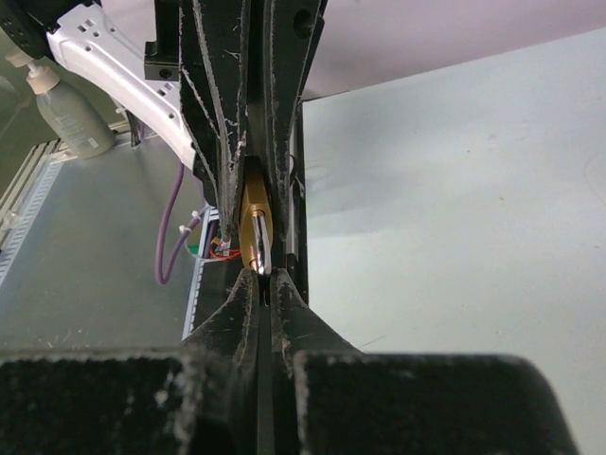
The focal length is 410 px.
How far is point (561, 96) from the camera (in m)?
0.503
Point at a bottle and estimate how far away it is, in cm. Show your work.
Location: (66, 109)
Opposite edges: (42, 116), (75, 88)
Span in the image = sqrt((75 - 42)**2 + (116 - 88)**2) = 43 px
Physical span ~ 7.5 cm
Distance from the camera = focal length * physical span / span in the image = 410 * 7.5 / 43 = 71.5 cm
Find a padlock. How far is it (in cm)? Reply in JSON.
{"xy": [252, 223], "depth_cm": 14.7}
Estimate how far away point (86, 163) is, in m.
0.765
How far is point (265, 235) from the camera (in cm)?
13.9
